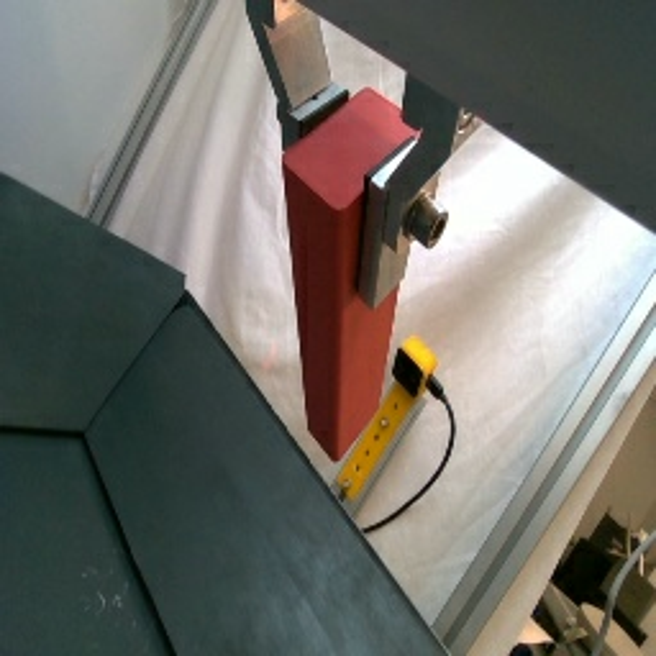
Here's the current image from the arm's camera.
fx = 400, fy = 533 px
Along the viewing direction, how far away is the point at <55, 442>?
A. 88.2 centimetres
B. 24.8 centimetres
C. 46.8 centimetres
C
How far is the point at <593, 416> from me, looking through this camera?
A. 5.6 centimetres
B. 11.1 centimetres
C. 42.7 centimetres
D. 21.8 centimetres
C
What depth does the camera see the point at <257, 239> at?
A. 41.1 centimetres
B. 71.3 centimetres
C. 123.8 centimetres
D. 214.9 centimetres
B
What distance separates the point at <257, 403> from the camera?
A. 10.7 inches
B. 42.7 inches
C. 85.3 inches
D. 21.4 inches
D
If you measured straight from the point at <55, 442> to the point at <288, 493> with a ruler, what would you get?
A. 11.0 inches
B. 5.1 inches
A
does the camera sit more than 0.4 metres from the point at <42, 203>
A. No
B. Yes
B
